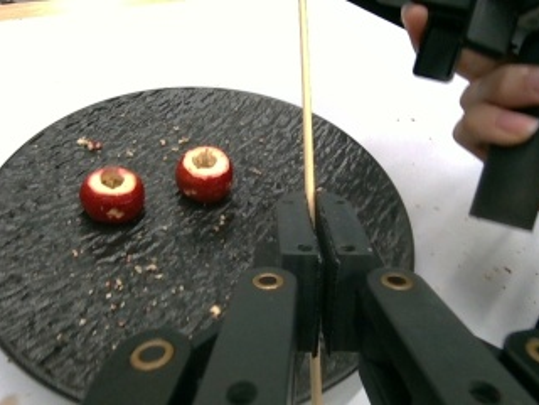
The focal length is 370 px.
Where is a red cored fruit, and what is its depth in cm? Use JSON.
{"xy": [113, 186], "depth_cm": 17.4}
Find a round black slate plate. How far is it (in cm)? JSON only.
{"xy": [80, 282], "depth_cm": 15.1}
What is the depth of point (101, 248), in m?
0.167
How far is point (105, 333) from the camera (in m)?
0.137
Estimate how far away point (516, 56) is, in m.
0.144
